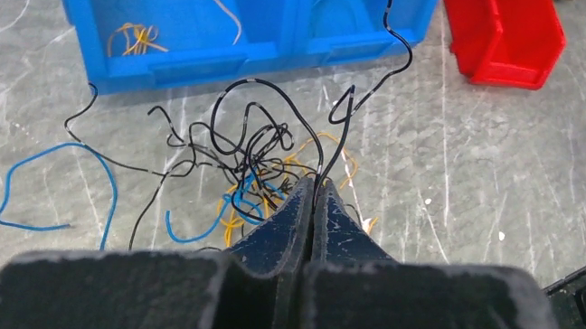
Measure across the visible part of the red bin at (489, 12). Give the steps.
True size ≈ 13.2 cm
Endpoints: (449, 19), (552, 2)
Apparent size = √((552 - 449)² + (19 - 2)²) = 104 px
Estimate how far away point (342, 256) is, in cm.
7.8
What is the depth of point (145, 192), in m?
0.303
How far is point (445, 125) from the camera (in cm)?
46.0
